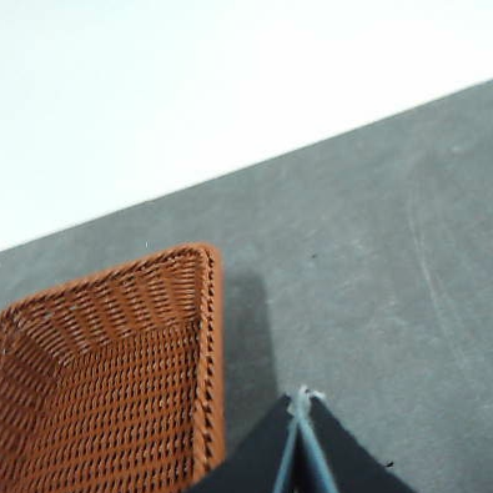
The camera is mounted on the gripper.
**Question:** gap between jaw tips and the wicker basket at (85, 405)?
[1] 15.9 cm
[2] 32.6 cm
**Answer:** [2]

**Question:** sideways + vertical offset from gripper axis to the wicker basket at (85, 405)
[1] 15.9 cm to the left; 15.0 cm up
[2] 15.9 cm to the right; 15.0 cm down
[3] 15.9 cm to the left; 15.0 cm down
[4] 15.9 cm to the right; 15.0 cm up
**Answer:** [3]

